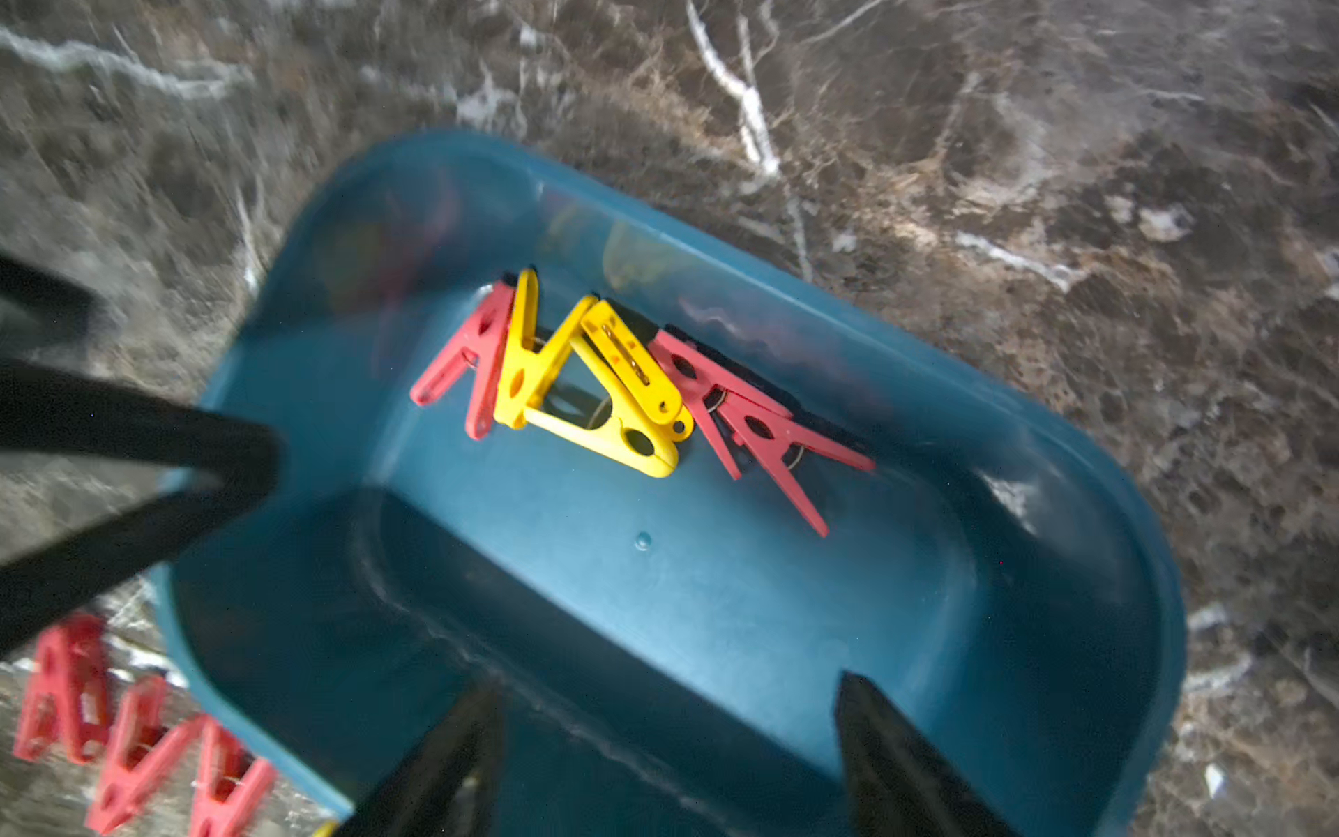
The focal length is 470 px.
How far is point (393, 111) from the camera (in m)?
0.206
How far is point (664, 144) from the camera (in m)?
0.191
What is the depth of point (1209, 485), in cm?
16.1
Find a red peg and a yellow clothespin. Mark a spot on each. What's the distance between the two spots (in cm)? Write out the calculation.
Red peg: pixel (230, 792), depth ≈ 18.8 cm
Yellow clothespin: pixel (611, 335), depth ≈ 17.3 cm
Gap across the image ≈ 22.8 cm
Depth gap = 18.8 − 17.3 = 1.5 cm
Total distance = √(gap across the image² + depth gap²) = √(22.8² + 1.5²) = 22.8 cm
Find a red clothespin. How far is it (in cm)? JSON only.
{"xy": [476, 347], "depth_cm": 17.9}
